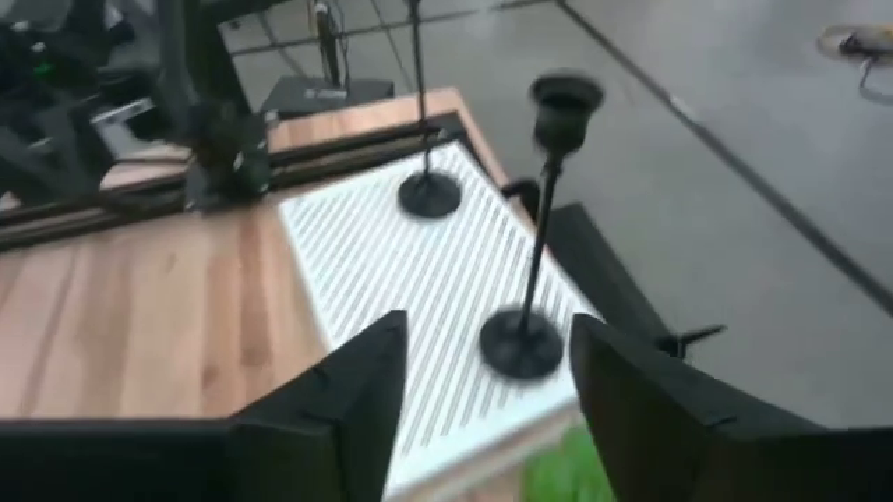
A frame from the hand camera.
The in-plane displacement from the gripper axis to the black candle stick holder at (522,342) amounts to 4.8 cm right and 13.6 cm down.
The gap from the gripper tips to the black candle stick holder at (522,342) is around 25.8 cm.
